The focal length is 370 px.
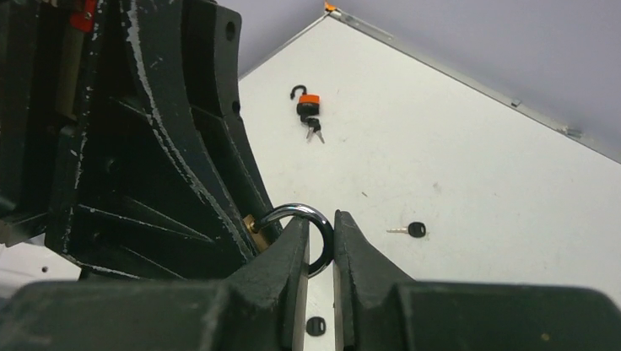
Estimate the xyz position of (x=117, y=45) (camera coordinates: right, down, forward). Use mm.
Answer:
(-54, -37, 104)

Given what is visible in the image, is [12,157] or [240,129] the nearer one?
[12,157]

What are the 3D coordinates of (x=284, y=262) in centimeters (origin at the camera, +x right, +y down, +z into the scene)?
(-0.6, 2.1, 9.1)

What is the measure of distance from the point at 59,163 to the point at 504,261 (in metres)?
0.61

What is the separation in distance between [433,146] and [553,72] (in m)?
0.26

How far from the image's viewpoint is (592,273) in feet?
1.79

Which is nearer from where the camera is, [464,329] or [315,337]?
[464,329]

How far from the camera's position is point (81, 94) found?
0.354 feet

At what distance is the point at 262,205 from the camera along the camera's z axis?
0.15 m

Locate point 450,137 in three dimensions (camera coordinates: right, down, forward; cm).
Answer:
(27.4, -7.3, 70.0)

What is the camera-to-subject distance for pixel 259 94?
31.15 inches

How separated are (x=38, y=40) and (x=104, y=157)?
0.118ft

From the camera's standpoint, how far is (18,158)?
0.11 meters

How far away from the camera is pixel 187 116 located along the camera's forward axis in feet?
0.37

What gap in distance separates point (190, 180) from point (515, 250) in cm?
59.8

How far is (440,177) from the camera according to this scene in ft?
2.15

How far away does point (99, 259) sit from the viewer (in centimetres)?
12.8

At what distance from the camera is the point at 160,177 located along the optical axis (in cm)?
12.5

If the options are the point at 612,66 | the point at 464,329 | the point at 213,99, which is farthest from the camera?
the point at 612,66

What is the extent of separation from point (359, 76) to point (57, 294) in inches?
32.20

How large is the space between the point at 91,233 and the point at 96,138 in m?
0.03

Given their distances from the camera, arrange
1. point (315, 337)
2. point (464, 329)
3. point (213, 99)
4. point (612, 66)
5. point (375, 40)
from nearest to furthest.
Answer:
point (464, 329) < point (213, 99) < point (315, 337) < point (612, 66) < point (375, 40)

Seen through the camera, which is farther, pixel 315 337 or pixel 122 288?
pixel 315 337
